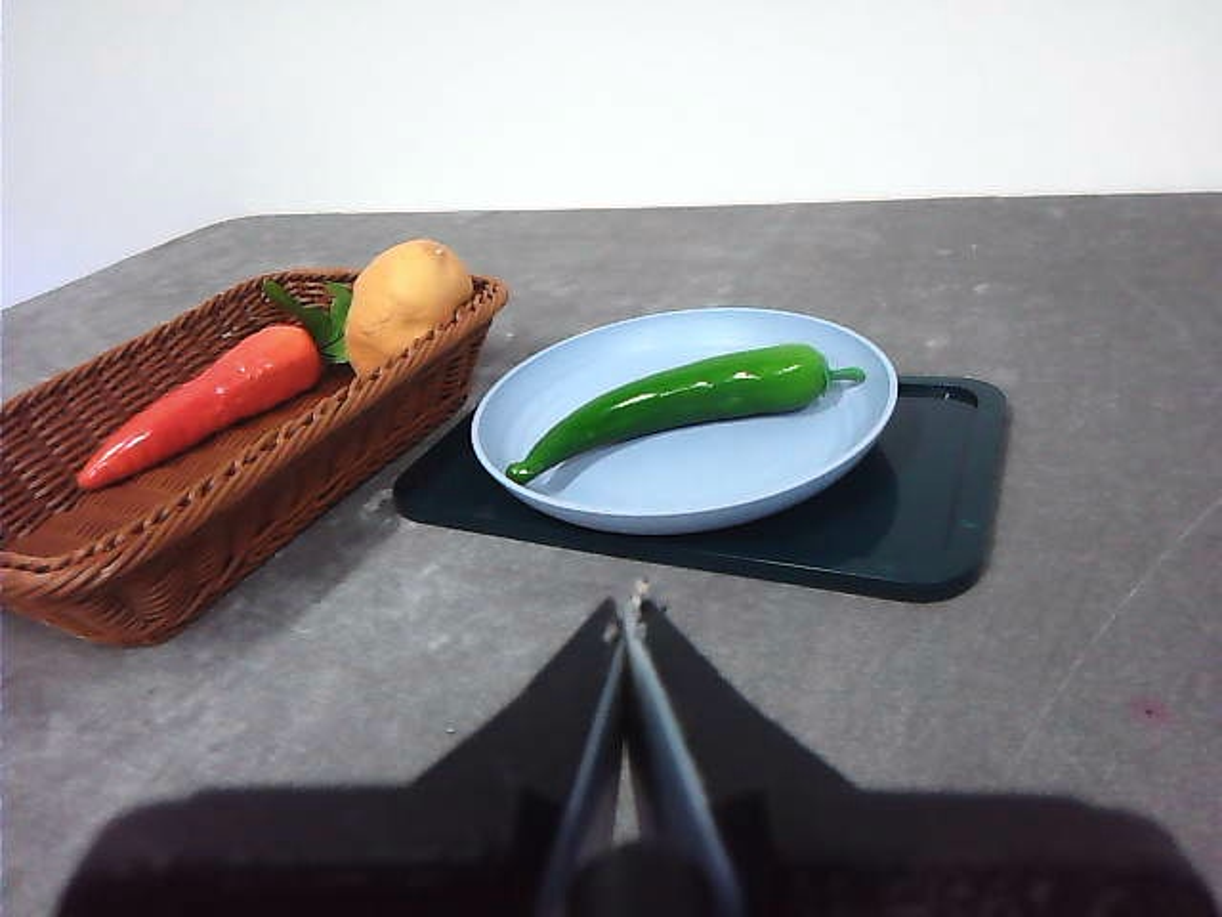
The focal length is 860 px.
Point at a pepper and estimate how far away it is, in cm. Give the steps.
Pixel: (678, 400)
Endpoints: (539, 440), (828, 364)
Apparent size = √((828 - 539)² + (440 - 364)²) = 299 px
Real size ≈ 14.0 cm
Depth = focal length × real size / apparent size = 860 × 14.0 / 299 = 40.3 cm
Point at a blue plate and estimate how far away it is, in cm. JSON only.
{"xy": [575, 480], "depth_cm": 39.5}
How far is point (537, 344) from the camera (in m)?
0.550
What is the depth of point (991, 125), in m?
0.637
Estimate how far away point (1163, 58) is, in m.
0.577
